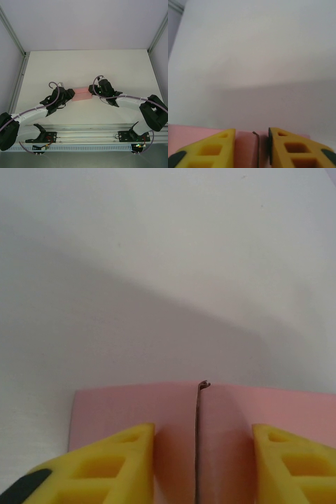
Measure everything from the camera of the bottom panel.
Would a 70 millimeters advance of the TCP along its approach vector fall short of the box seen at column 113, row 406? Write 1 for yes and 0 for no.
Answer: 0
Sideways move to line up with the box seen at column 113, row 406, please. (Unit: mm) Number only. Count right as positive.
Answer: -43
